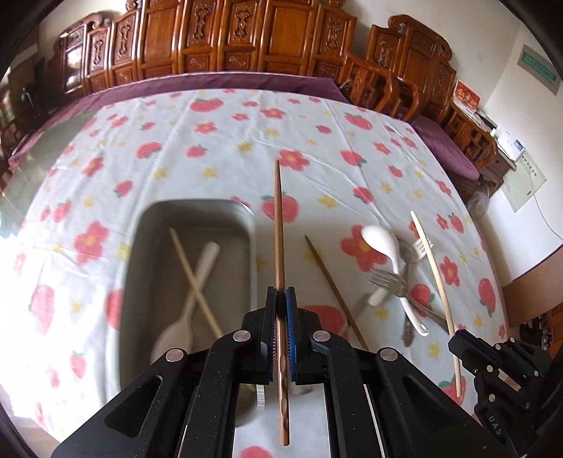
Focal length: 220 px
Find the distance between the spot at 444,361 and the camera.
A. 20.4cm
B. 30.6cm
A

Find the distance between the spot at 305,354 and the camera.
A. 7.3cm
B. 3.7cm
A

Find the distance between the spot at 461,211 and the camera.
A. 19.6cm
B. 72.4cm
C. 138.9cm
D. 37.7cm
D

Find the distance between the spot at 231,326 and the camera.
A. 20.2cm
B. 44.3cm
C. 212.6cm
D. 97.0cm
A

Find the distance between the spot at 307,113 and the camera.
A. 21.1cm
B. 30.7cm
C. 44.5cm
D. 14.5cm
C

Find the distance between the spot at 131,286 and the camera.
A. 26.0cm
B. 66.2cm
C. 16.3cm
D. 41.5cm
C

